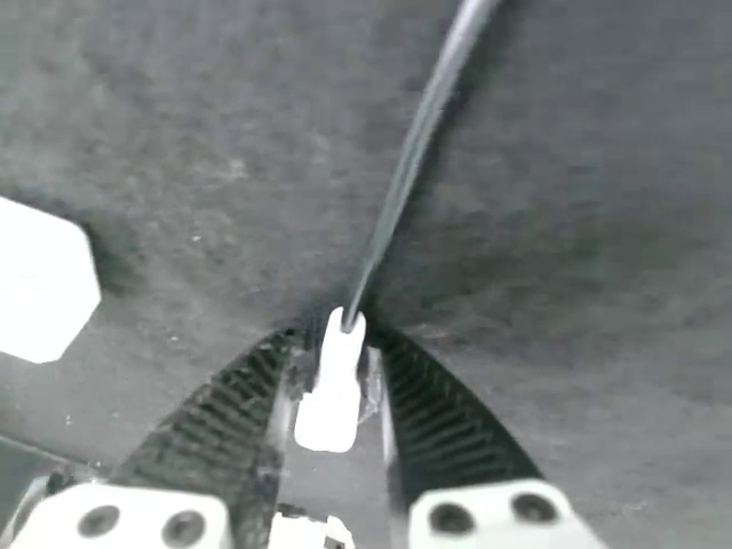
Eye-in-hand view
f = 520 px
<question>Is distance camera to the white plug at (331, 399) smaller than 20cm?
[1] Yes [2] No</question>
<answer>[1]</answer>
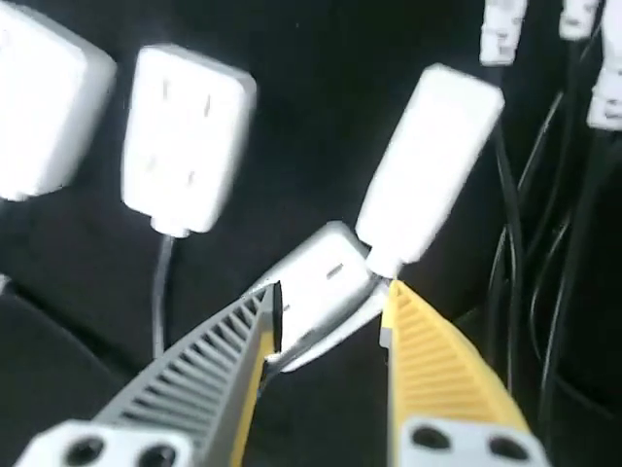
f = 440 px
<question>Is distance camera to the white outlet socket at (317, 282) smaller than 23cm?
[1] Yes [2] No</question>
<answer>[1]</answer>
